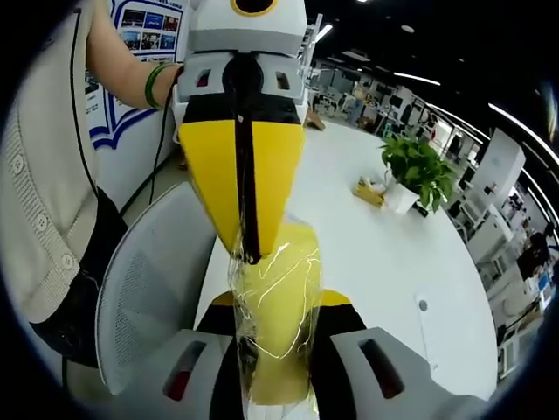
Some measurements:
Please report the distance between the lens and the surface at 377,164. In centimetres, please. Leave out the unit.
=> 106.0
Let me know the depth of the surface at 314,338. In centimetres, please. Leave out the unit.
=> 6.3
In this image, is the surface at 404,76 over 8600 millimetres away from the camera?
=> Nope
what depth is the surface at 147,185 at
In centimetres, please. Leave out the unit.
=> 166.7
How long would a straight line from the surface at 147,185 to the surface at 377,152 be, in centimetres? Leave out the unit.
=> 229.8
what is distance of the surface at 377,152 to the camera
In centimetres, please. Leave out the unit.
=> 124.6
